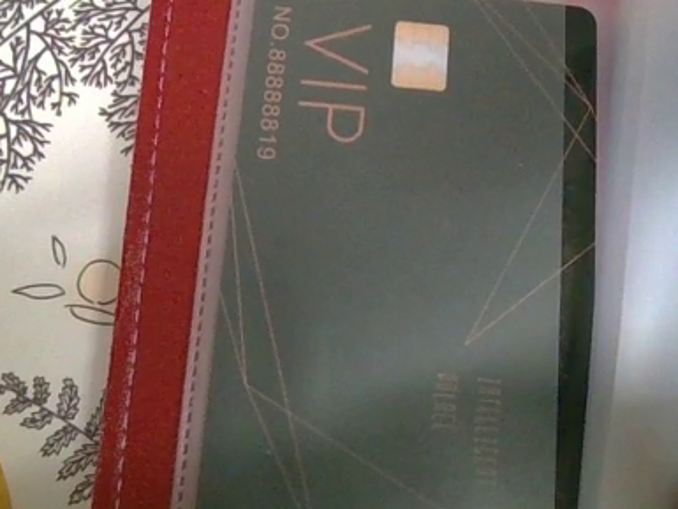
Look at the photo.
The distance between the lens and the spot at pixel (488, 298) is 100 millimeters.
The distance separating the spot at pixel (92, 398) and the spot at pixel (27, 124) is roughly 46 millimeters.
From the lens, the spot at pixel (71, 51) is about 113 millimeters away.
